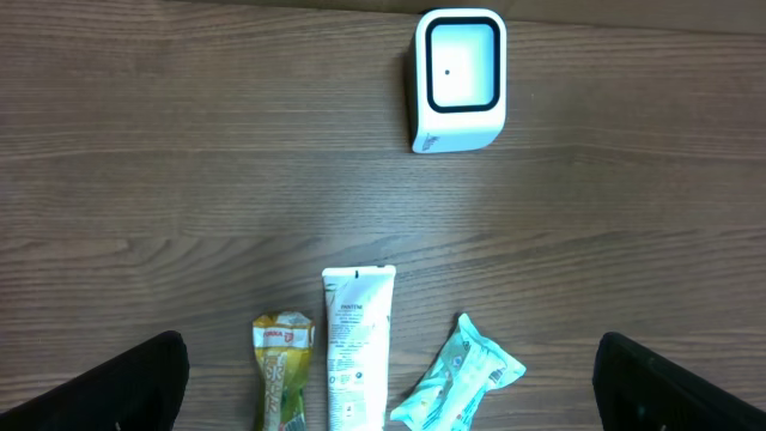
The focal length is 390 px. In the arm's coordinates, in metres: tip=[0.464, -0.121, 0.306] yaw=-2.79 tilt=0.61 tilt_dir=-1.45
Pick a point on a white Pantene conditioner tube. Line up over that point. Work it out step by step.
White Pantene conditioner tube: at (357, 286)
Spot straight below the gripper: (335, 289)
Error right in the picture: about 0.021 m
Error up in the picture: about 0.004 m
Picture right, in the arm's axes = (cos(yaw), sin(yaw)) = (cos(-2.79), sin(-2.79)) = (-0.939, -0.344)
Picture up, in the arm's axes = (-sin(yaw), cos(yaw)) = (0.344, -0.939)
Move = error right * picture right + error up * picture up = 0.021 * (-0.939, -0.344) + 0.004 * (0.344, -0.939) = (-0.018, -0.011) m
Target = tip + move = (0.464, -0.121) + (-0.018, -0.011) = (0.446, -0.132) m
Length of the move = sqrt((-0.018)^2 + (-0.011)^2) = 0.021 m
Lined up before moving (within 0.02 m)? 0.021 >= 0.02, so no
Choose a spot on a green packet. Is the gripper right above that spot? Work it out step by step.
Green packet: at (474, 369)
Spot straight below the gripper: (335, 289)
Error right in the picture: about 0.136 m
Error up in the picture: about -0.074 m
Picture right, in the arm's axes = (cos(yaw), sin(yaw)) = (cos(-2.79), sin(-2.79)) = (-0.939, -0.344)
Picture up, in the arm's axes = (-sin(yaw), cos(yaw)) = (0.344, -0.939)
Move = error right * picture right + error up * picture up = 0.136 * (-0.939, -0.344) + (-0.074) * (0.344, -0.939) = (-0.153, 0.023) m
Target = tip + move = (0.464, -0.121) + (-0.153, 0.023) = (0.311, -0.098) m
Length of the move = sqrt((-0.153)^2 + 0.023^2) = 0.155 m
Lined up (within 0.02 m)? 0.155 >= 0.02, so no
